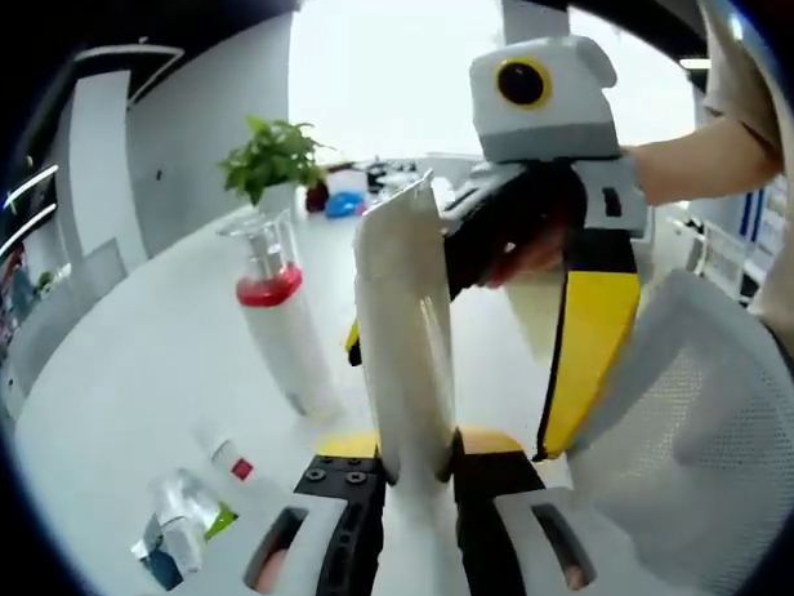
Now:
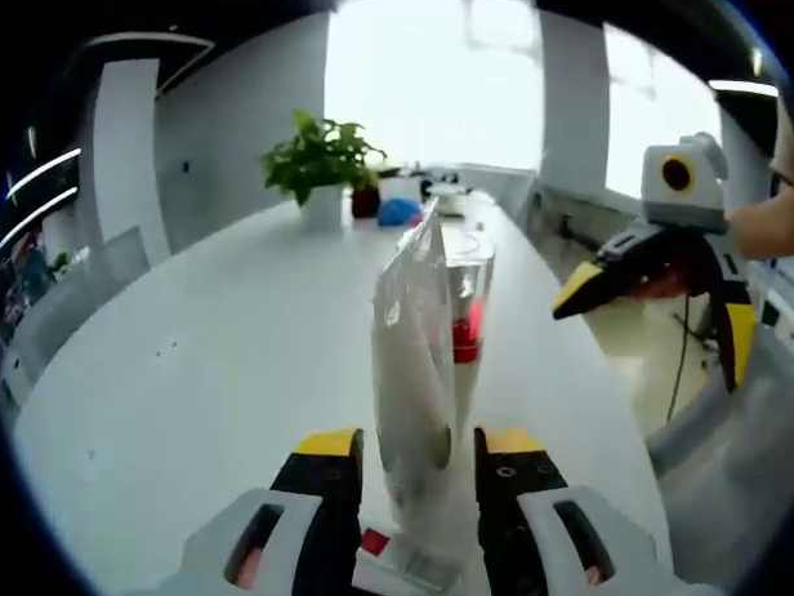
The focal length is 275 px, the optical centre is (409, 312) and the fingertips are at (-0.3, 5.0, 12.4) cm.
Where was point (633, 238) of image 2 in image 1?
[476, 191]
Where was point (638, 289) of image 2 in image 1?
[503, 262]
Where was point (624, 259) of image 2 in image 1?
[468, 224]
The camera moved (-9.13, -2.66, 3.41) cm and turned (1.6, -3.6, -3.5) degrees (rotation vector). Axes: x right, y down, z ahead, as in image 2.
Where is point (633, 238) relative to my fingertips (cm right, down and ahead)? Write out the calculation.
Match in image 1: (476, 191)
Lens distortion: too large to triangulate
Estimated depth: about 15.3 cm
Right of the camera: about 17.3 cm
Down from the camera: about -5.8 cm
Offset = (right, down, depth) - fingertips = (17.3, -5.8, 15.3) - (-0.3, 5.0, 12.4) = (17.6, -10.8, 2.9) cm
Would closing now pinch that exact spot? no
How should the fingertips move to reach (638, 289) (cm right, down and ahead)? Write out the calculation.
Match in image 1: (503, 262)
Lens distortion: too large to triangulate
Estimated depth: about 16.1 cm
Right of the camera: about 18.3 cm
Down from the camera: about -1.8 cm
Offset = (right, down, depth) - fingertips = (18.3, -1.8, 16.1) - (-0.3, 5.0, 12.4) = (18.6, -6.8, 3.7) cm
Would closing now pinch that exact spot? no
